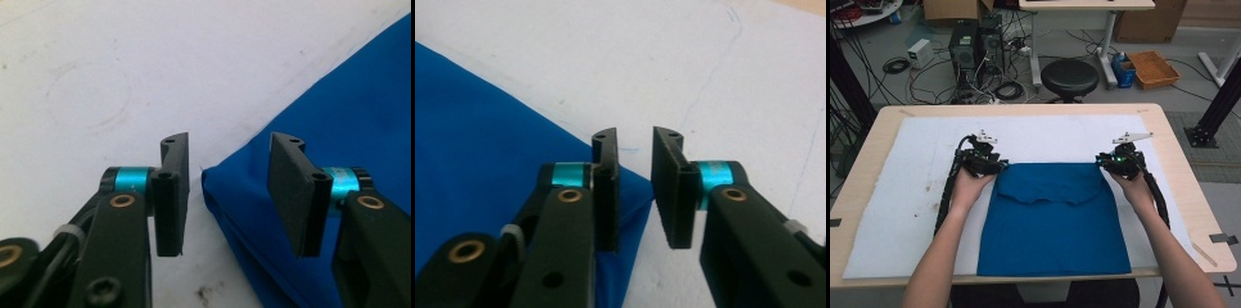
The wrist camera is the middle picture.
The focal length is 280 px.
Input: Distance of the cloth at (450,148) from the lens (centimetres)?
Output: That's 15.9 centimetres.
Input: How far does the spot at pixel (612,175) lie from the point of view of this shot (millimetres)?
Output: The spot at pixel (612,175) sits about 82 millimetres away.
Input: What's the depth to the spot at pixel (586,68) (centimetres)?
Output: About 20.2 centimetres from the camera.
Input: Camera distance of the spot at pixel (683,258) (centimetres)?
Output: Its depth is about 13.4 centimetres.
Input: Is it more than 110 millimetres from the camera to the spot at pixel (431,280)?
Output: No.
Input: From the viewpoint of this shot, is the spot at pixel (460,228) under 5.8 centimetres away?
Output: No.
